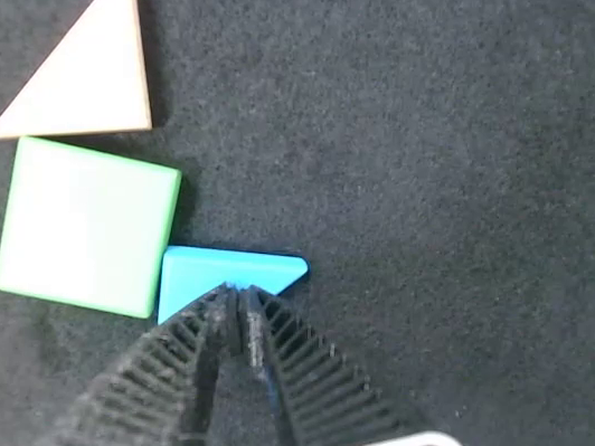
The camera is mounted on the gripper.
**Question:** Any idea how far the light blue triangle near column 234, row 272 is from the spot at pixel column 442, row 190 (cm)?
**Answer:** 5.6 centimetres

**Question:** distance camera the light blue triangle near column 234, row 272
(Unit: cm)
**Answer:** 11.7 centimetres

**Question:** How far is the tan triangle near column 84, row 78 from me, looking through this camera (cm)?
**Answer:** 11.5 centimetres

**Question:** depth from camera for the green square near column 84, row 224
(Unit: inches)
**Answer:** 4.5 inches

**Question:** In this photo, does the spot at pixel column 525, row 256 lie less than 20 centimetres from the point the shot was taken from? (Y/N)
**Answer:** Y

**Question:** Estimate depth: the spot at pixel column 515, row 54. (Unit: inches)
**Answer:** 4.9 inches

